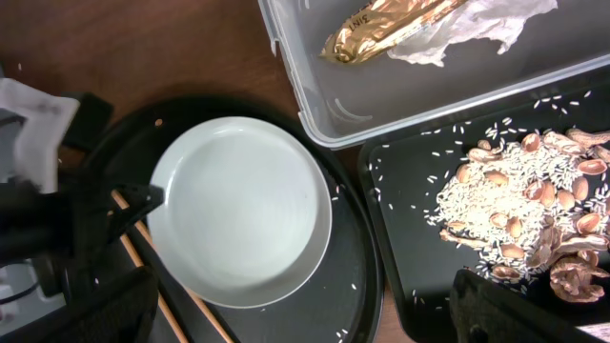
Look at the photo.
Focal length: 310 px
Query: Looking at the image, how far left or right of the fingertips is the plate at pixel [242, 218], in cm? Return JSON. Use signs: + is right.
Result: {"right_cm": -6.3}
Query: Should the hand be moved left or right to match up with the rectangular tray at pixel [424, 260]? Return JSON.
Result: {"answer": "right"}
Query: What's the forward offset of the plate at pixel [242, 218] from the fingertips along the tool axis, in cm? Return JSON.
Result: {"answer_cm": 19.9}
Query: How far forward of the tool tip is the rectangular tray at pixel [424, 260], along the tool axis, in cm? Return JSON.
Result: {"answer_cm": 15.8}
